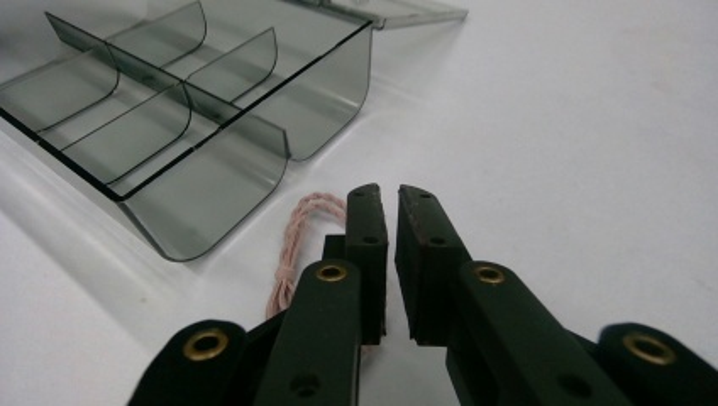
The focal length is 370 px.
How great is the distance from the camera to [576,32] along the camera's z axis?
0.241 m

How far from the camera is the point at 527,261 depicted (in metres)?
0.134

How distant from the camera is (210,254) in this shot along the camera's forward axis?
0.135m

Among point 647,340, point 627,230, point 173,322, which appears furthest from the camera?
point 627,230

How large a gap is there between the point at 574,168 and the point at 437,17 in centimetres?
14.9

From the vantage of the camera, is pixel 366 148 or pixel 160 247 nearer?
pixel 160 247

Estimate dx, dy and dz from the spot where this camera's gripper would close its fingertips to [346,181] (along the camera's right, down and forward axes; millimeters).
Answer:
(-14, -15, 46)

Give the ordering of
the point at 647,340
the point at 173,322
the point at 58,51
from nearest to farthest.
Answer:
the point at 647,340, the point at 173,322, the point at 58,51

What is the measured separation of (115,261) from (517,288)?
5.34 inches

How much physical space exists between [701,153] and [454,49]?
13.6 centimetres

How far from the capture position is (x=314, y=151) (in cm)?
16.8

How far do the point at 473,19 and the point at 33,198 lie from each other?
26.9cm

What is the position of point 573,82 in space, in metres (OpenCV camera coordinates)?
(0.121, -0.068, 0.206)

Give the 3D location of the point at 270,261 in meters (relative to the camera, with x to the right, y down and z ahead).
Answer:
(-0.032, 0.021, 0.134)

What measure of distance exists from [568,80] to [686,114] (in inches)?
2.32

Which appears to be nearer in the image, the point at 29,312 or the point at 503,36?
the point at 29,312

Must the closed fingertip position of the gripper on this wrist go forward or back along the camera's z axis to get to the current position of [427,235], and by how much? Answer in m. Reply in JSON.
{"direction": "back", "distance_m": 0.037}

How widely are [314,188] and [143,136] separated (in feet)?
0.291

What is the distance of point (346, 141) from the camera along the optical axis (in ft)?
0.572

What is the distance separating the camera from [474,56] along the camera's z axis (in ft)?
0.729

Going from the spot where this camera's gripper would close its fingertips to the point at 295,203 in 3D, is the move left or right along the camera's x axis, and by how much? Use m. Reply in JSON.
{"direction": "left", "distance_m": 0.035}

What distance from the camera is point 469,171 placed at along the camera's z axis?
163mm

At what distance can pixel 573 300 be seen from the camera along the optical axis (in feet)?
0.410

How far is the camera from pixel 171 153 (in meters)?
0.168

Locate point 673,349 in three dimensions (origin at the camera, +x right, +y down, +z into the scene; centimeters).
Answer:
(4.4, 2.1, 5.1)

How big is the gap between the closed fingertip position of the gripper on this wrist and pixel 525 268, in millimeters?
58
